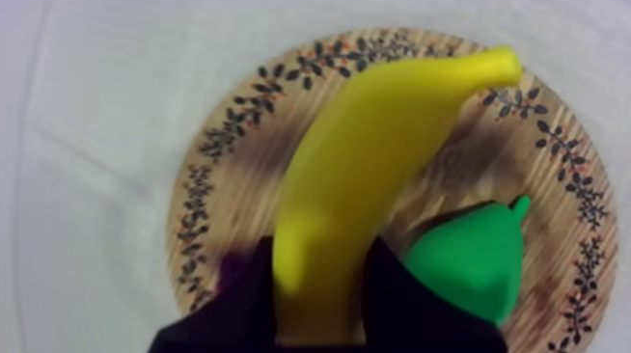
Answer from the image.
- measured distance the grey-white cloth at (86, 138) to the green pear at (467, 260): 30.7 cm
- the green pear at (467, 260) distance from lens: 18.2 cm
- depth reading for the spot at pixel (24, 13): 26.3 cm
